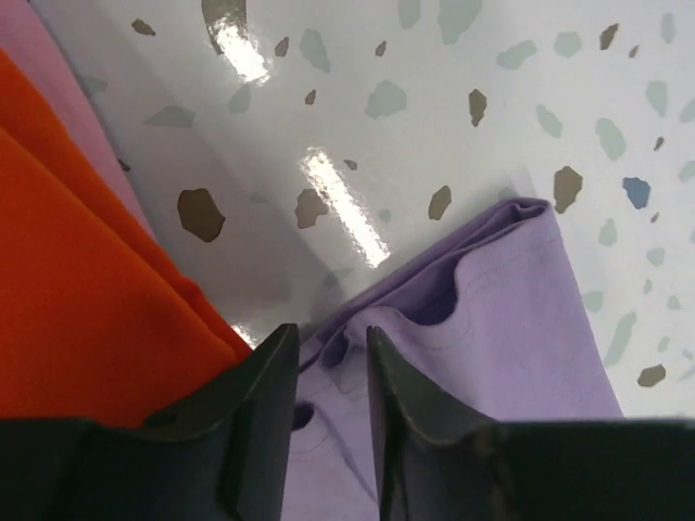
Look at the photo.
I'd like the distance from the camera to point [293, 350]. No need to be exact. Use a full sentence. In this image, the depth of point [293, 350] is roughly 5 inches.
Distance from point [453, 230] to point [274, 149]? No need to be exact. Use a full sentence. Point [274, 149] and point [453, 230] are 3 inches apart.
For this image, determine the depth of point [535, 280]. No need to be exact. Use a full sentence. The camera sees point [535, 280] at a depth of 7 inches.
Give me the difference in range between point [274, 149] and point [229, 473], the first being farther. No need to be exact. Use a full sentence. The depth of point [274, 149] minus the depth of point [229, 473] comes out to 3 inches.
